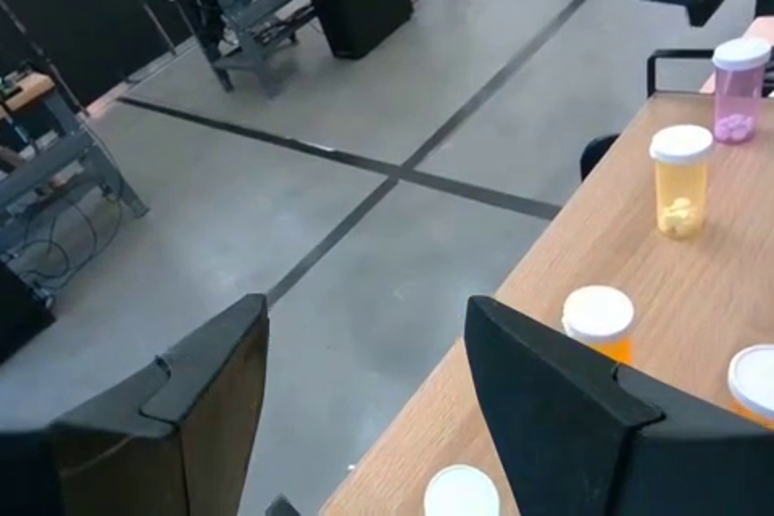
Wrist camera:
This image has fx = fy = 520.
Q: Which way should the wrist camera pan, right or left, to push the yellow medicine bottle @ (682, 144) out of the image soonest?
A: left
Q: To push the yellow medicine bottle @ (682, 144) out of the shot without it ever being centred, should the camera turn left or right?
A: left
